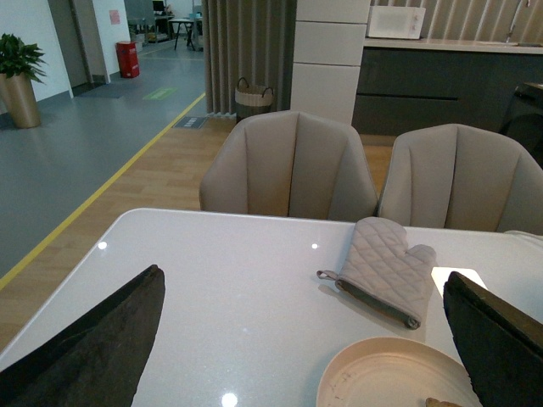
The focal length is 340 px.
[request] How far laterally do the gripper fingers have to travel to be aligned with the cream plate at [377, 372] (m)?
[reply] Estimate: 0.130 m right.
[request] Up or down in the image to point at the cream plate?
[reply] Looks like down.
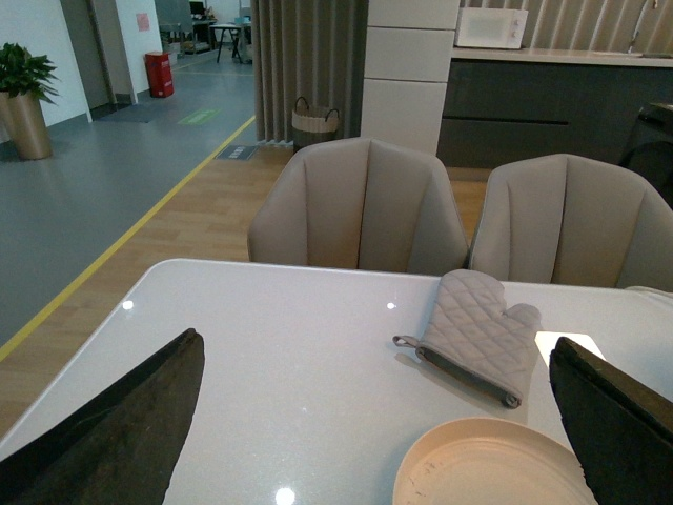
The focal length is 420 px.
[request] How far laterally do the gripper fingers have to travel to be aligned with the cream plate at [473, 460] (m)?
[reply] Estimate: 0.137 m right.
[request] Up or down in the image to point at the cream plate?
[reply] Looks like down.
